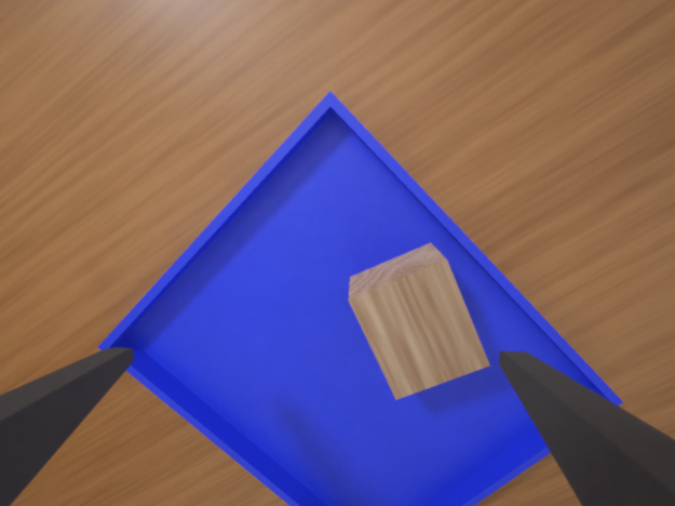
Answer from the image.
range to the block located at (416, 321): 12.7 cm
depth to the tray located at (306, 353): 16.3 cm
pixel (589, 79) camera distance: 13.3 cm
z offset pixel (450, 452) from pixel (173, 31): 3.5 cm
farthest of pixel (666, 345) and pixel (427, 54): Pixel (666, 345)
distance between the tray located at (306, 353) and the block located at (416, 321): 6.0 cm
